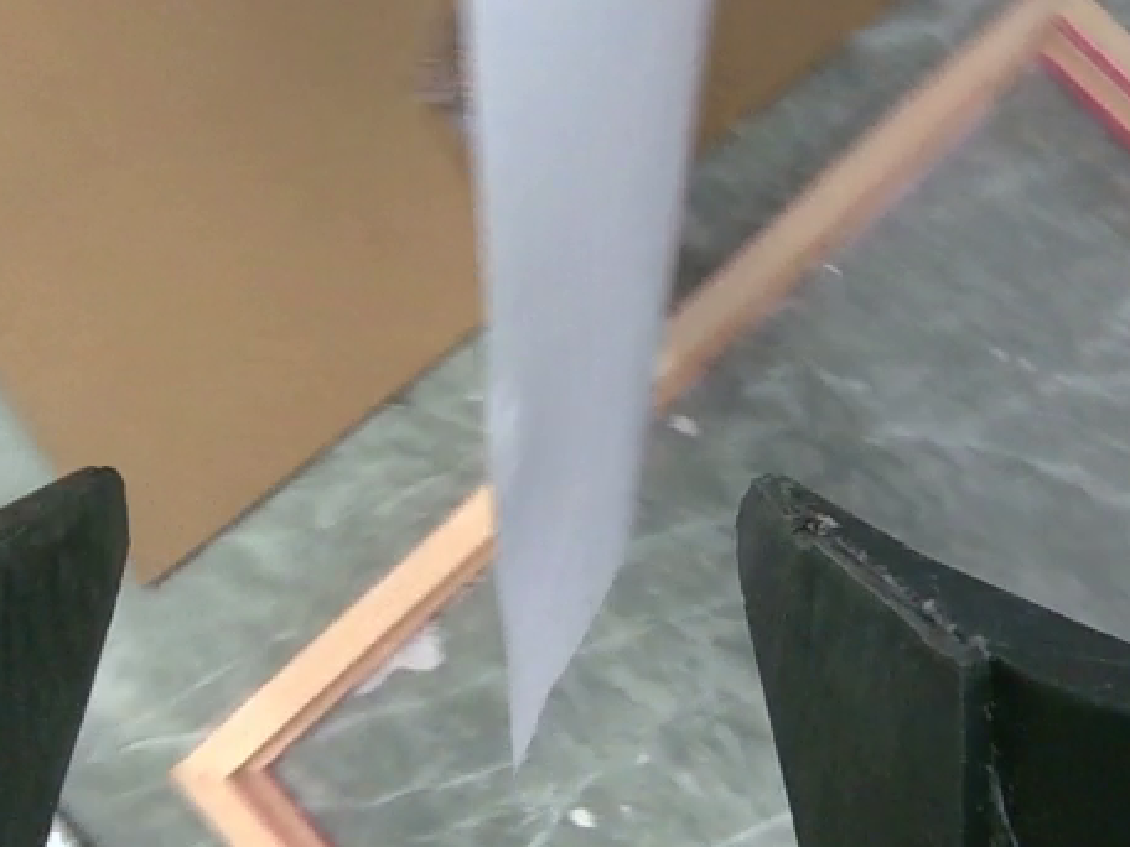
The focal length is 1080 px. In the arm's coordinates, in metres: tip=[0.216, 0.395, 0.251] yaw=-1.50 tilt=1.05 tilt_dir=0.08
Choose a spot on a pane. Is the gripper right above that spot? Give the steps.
Pane: at (1042, 380)
Going straight down, the gripper lands at: (470, 536)
Offset right in the image ~ 0.213 m
Offset up in the image ~ 0.058 m
Image right, in the arm's axes = (cos(yaw), sin(yaw)) = (cos(-1.50), sin(-1.50)) = (0.071, -0.997)
Image up, in the arm's axes = (-sin(yaw), cos(yaw)) = (0.997, 0.071)
Move = offset right * image right + offset up * image up = 0.213 * (0.071, -0.997) + 0.058 * (0.997, 0.071) = (0.073, -0.208) m
Goal = tip + move = (0.216, 0.395) + (0.073, -0.208) = (0.289, 0.187) m
Length of the move = sqrt(0.073**2 + (-0.208)**2) = 0.220 m
Lined up (within 0.02 m)? 0.220 >= 0.02, so no
